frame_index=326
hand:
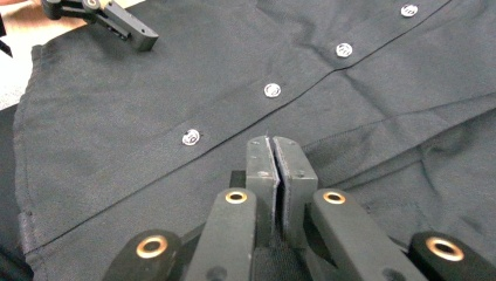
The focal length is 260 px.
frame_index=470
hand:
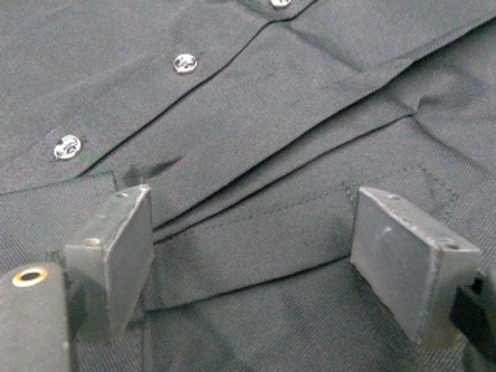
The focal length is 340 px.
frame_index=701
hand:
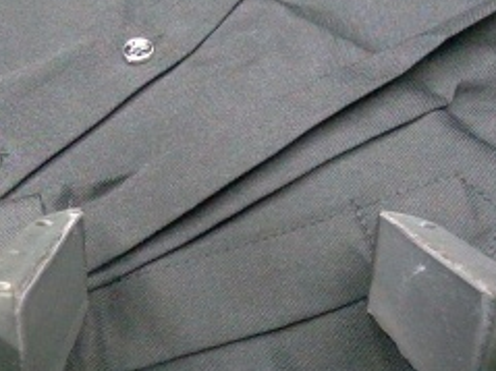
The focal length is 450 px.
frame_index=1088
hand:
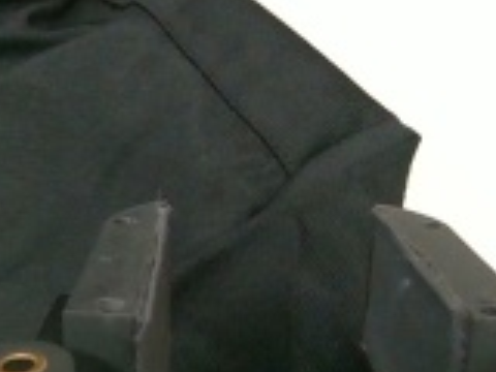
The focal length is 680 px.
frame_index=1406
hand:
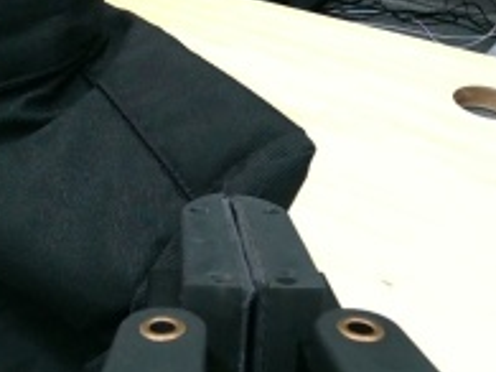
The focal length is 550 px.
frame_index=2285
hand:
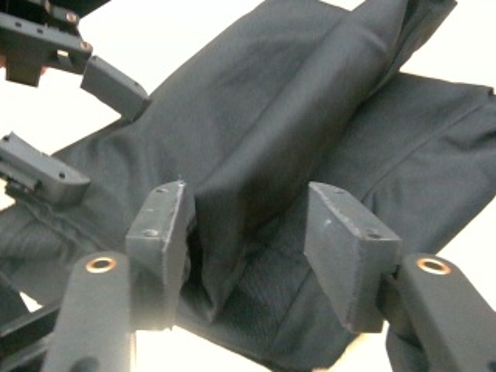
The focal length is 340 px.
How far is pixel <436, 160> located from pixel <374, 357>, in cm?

10.7 cm.

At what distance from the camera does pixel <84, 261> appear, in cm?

6.7 cm.

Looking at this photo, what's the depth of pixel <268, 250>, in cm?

16.5 cm.

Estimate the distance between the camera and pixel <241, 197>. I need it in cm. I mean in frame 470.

11.7 cm.

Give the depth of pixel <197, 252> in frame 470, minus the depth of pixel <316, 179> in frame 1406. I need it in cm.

-23.3 cm.

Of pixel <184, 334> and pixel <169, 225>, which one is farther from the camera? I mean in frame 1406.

Pixel <169, 225>.

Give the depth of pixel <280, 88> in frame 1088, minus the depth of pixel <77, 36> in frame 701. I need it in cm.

-2.8 cm.

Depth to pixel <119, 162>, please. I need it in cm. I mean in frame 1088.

12.5 cm.

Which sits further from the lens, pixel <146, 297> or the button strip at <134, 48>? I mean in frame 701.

The button strip at <134, 48>.

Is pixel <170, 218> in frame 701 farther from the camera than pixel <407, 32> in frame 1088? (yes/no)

No.

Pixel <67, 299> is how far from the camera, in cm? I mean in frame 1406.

17.8 cm.

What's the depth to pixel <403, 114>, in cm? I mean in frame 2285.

20.5 cm.

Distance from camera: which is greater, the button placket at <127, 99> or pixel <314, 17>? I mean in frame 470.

Pixel <314, 17>.

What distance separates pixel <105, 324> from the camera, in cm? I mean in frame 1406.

17.9 cm.

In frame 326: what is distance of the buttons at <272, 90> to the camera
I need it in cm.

17.7 cm.

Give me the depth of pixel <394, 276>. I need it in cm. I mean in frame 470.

7.6 cm.

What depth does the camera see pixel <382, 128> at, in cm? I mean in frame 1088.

13.2 cm.

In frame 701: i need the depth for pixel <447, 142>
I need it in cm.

13.0 cm.

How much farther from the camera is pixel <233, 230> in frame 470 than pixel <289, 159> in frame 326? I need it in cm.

2.1 cm.

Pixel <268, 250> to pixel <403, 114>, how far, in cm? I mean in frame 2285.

11.6 cm.

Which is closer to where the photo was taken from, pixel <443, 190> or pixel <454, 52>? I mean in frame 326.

Pixel <443, 190>.

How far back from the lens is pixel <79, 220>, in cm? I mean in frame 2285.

18.6 cm.

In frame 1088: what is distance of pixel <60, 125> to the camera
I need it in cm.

12.9 cm.

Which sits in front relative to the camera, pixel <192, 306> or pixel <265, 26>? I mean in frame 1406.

Pixel <192, 306>.

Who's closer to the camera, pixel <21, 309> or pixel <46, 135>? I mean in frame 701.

Pixel <21, 309>.

